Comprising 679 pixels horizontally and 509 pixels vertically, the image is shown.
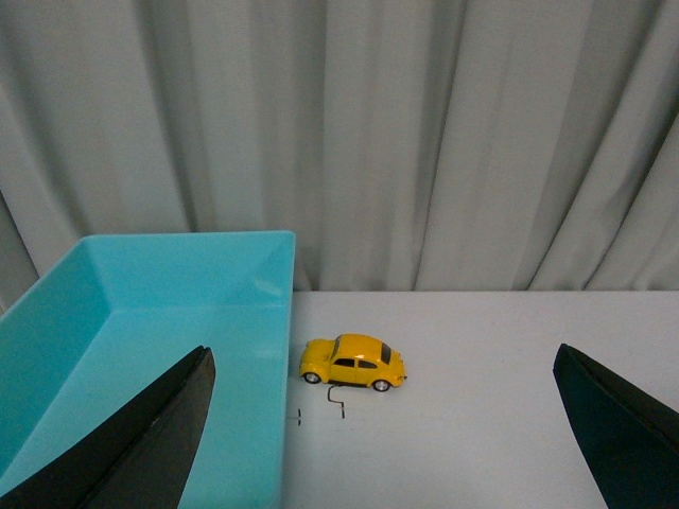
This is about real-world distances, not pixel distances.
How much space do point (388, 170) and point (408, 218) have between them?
0.220 feet

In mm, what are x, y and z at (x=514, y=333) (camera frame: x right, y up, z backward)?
(208, -87, -503)

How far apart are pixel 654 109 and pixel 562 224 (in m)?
0.147

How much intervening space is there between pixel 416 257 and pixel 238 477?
1.049 ft

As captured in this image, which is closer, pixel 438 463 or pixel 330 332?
pixel 438 463

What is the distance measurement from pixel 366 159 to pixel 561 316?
31.9 cm

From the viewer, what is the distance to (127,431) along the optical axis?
7.0 cm

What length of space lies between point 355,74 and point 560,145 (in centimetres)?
23.9

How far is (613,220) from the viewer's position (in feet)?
1.670

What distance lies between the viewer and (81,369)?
0.439 meters

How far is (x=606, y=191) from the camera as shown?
476 mm

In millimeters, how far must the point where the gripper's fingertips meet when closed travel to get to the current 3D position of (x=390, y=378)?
323

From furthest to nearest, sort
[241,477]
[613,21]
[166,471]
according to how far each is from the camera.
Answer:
[613,21] > [241,477] > [166,471]

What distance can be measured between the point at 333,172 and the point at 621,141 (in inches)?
11.97

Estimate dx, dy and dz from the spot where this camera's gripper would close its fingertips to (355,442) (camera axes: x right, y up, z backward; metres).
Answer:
(0.006, -0.140, -0.272)

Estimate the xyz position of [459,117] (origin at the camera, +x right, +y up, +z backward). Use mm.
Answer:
(121, 144, -422)

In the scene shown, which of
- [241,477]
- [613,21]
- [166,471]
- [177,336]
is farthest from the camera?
[177,336]

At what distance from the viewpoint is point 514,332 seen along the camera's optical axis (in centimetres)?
50.4

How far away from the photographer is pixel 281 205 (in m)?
0.490

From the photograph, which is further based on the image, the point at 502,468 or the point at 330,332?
the point at 330,332

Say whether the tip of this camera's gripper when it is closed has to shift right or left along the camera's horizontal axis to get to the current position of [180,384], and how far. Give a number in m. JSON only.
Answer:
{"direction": "left", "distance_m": 0.040}

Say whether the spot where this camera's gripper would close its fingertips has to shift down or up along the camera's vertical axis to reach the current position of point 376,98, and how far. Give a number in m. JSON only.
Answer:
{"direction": "up", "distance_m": 0.181}

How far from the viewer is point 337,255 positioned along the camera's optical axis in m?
0.527

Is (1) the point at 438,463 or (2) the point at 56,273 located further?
(2) the point at 56,273

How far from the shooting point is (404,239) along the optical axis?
1.676ft

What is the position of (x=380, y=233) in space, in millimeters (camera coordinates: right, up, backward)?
(49, 32, -509)

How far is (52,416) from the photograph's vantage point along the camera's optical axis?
39.0 centimetres
